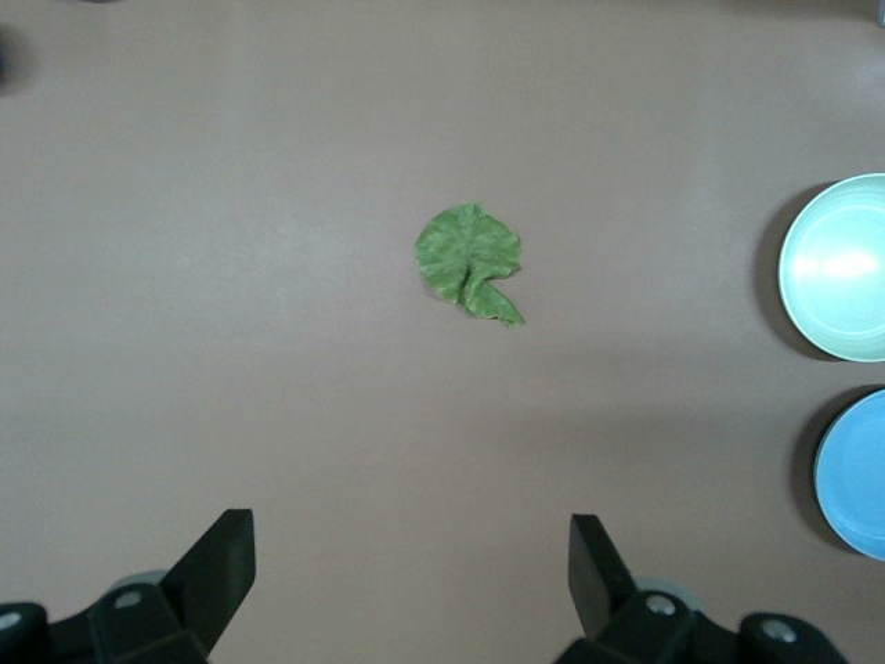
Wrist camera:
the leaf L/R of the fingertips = right
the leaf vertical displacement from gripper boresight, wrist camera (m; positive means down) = -0.122
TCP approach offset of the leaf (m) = 0.430
